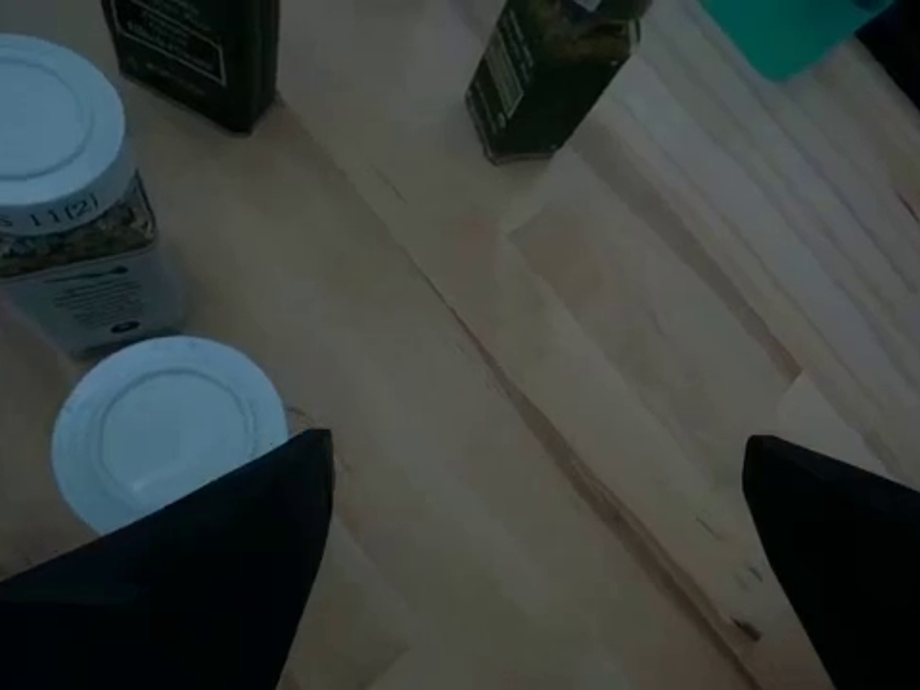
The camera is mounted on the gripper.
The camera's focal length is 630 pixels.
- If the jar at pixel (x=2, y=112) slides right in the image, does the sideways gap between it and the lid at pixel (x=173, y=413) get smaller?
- yes
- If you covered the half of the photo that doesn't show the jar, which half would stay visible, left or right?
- left
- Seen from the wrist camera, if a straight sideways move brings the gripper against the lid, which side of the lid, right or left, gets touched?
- right
